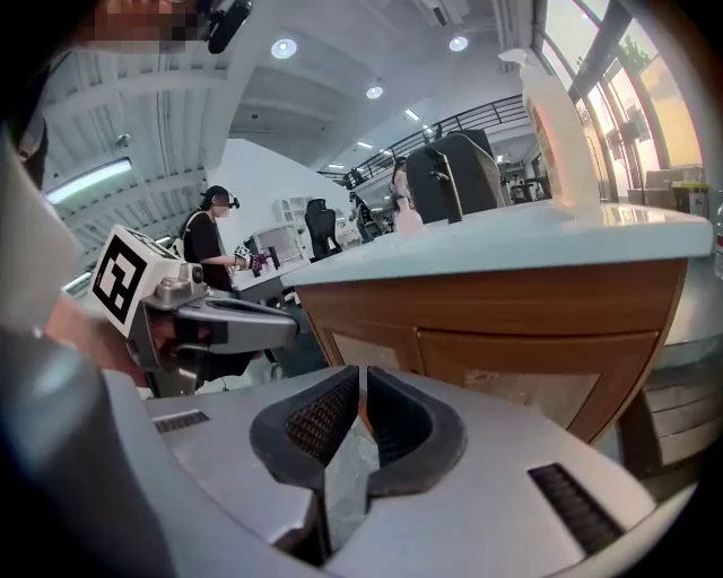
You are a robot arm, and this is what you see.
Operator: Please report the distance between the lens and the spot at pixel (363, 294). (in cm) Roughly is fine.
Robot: 24
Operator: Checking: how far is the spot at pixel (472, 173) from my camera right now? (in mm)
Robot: 572
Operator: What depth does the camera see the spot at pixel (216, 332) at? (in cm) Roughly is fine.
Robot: 10
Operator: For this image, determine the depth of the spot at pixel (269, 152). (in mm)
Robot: 3222
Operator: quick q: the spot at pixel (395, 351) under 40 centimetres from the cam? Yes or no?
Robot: yes
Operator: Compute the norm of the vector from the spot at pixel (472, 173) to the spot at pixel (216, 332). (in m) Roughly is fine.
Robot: 0.89
